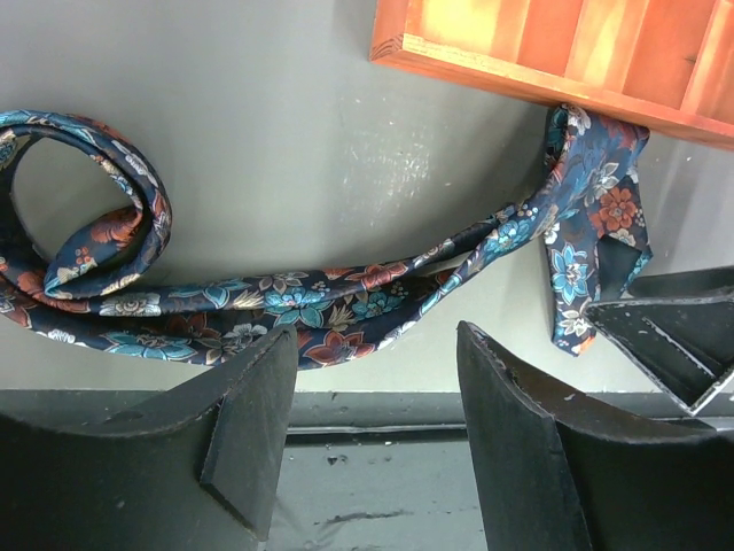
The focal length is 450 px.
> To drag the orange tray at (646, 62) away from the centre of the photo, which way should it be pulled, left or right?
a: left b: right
b
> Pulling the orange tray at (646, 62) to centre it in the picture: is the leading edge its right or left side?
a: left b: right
a
